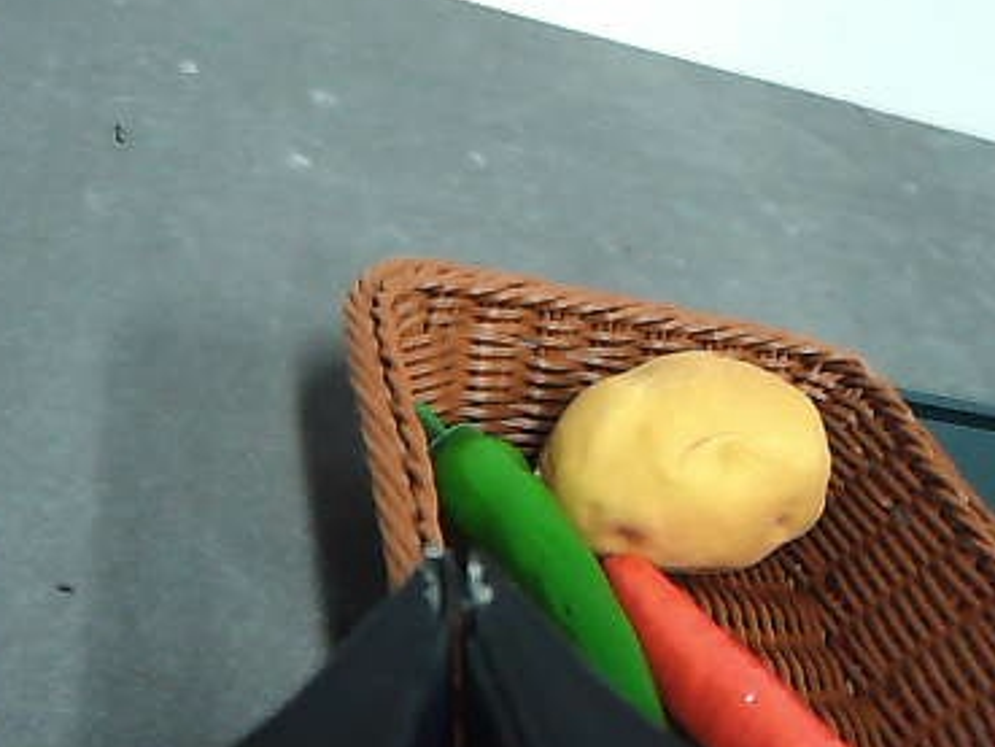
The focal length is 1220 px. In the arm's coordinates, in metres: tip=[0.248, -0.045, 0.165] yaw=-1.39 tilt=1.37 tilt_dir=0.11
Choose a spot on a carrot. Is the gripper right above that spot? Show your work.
Carrot: at (761, 718)
Going straight down, the gripper lands: below the image
Gap right in the image ≈ 0.118 m
Gap up in the image ≈ 0.106 m
Image right, in the arm's axes = (cos(yaw), sin(yaw)) = (cos(-1.39), sin(-1.39)) = (0.180, -0.984)
Image up, in the arm's axes = (-sin(yaw), cos(yaw)) = (0.984, 0.180)
Move = gap right × image right + gap up × image up = 0.118 × (0.180, -0.984) + 0.106 × (0.984, 0.180) = (0.126, -0.097) m
New position = tip + move = (0.248, -0.045) + (0.126, -0.097) = (0.374, -0.142) m
Distance to move = √(0.126² + (-0.097)²) = 0.159 m
Lined up (within 0.02 m)? 0.159 ≥ 0.02, so no
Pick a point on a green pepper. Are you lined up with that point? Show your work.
Green pepper: at (543, 548)
Going straight down, the gripper lands: below the image
Gap right in the image ≈ 0.062 m
Gap up in the image ≈ 0.144 m
Image right, in the arm's axes = (cos(yaw), sin(yaw)) = (cos(-1.39), sin(-1.39)) = (0.180, -0.984)
Image up, in the arm's axes = (-sin(yaw), cos(yaw)) = (0.984, 0.180)
Move = gap right × image right + gap up × image up = 0.062 × (0.180, -0.984) + 0.144 × (0.984, 0.180) = (0.153, -0.035) m
New position = tip + move = (0.248, -0.045) + (0.153, -0.035) = (0.401, -0.080) m
Distance to move = √(0.153² + (-0.035)²) = 0.157 m
Lined up (within 0.02 m)? 0.157 ≥ 0.02, so no
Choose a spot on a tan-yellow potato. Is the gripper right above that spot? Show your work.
Tan-yellow potato: at (686, 462)
Going straight down, the gripper lands: below the image
Gap right in the image ≈ 0.098 m
Gap up in the image ≈ 0.170 m
Image right, in the arm's axes = (cos(yaw), sin(yaw)) = (cos(-1.39), sin(-1.39)) = (0.180, -0.984)
Image up, in the arm's axes = (-sin(yaw), cos(yaw)) = (0.984, 0.180)
Move = gap right × image right + gap up × image up = 0.098 × (0.180, -0.984) + 0.170 × (0.984, 0.180) = (0.185, -0.066) m
New position = tip + move = (0.248, -0.045) + (0.185, -0.066) = (0.433, -0.111) m
Distance to move = √(0.185² + (-0.066)²) = 0.196 m
Lined up (within 0.02 m)? 0.196 ≥ 0.02, so no
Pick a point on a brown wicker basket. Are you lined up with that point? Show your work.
Brown wicker basket: at (923, 618)
Going straight down, the gripper lands: below the image
Gap right in the image ≈ 0.186 m
Gap up in the image ≈ 0.164 m
Image right, in the arm's axes = (cos(yaw), sin(yaw)) = (cos(-1.39), sin(-1.39)) = (0.180, -0.984)
Image up, in the arm's axes = (-sin(yaw), cos(yaw)) = (0.984, 0.180)
Move = gap right × image right + gap up × image up = 0.186 × (0.180, -0.984) + 0.164 × (0.984, 0.180) = (0.195, -0.154) m
New position = tip + move = (0.248, -0.045) + (0.195, -0.154) = (0.443, -0.199) m
Distance to move = √(0.195² + (-0.154)²) = 0.248 m
Lined up (within 0.02 m)? 0.248 ≥ 0.02, so no
